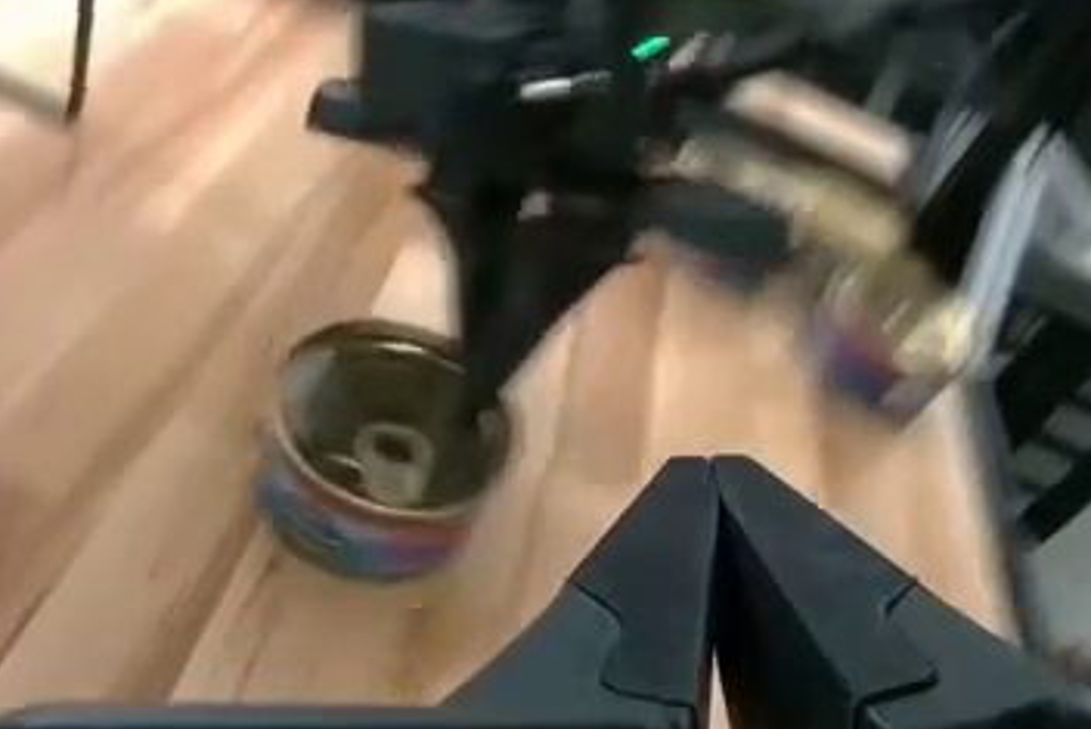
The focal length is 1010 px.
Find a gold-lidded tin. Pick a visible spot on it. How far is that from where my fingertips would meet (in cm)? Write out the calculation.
Where the fingertips would meet: pixel (718, 506), depth: about 11.0 cm
Gold-lidded tin: pixel (382, 473), depth: about 33.8 cm
Forward = object depth - fingertip depth = 33.8 - 11.0 = 22.8 cm
Right of the fingertips: about -9.2 cm
Down from the fingertips: about 2.9 cm
Straight-line distance = sqrt(forward^2 + right^2 + down^2) = sqrt(22.8^2 + (-9.2)^2 + 2.9^2) = 24.8 cm
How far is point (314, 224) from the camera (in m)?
0.459
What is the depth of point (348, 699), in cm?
30.7
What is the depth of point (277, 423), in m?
0.319
